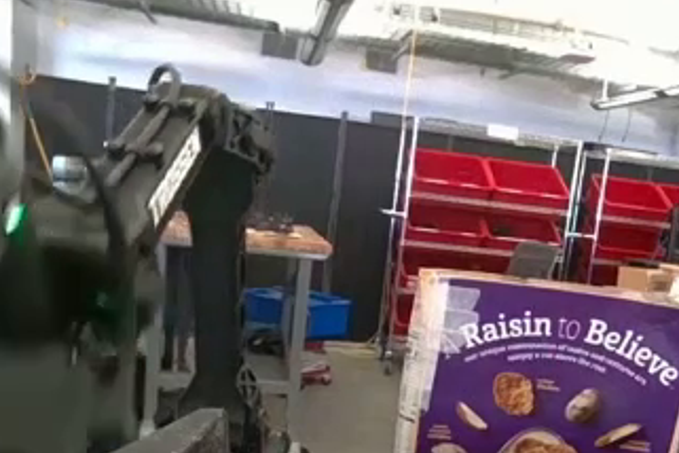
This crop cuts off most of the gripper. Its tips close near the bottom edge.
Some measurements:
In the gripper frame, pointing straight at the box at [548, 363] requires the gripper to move down.
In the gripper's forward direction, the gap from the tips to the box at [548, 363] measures 14.3 inches.
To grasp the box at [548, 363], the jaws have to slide right.
